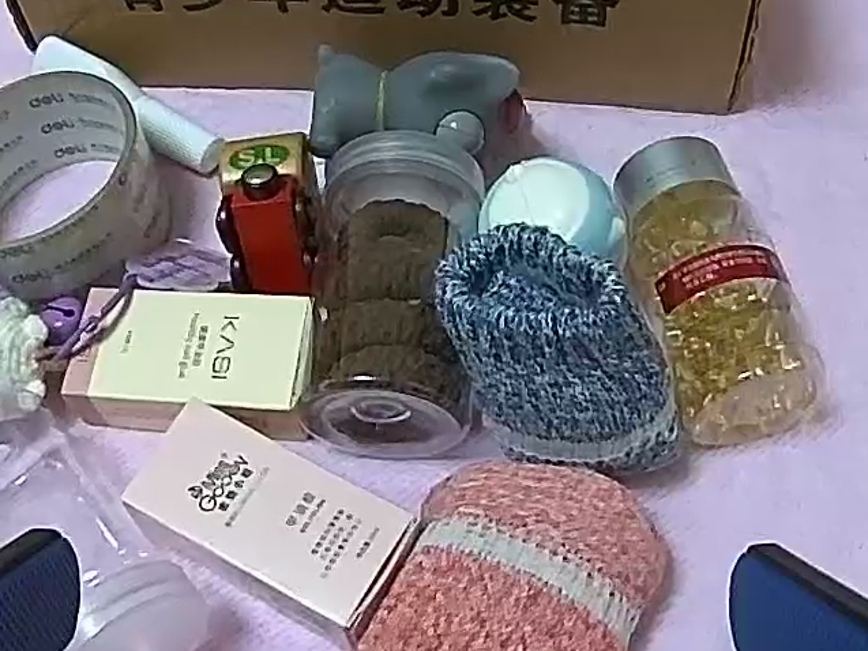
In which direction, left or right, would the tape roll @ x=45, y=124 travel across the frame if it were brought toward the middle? right
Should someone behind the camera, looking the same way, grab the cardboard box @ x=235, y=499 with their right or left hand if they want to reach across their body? right
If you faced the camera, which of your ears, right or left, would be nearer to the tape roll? right
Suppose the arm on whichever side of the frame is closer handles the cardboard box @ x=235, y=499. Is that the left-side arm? yes
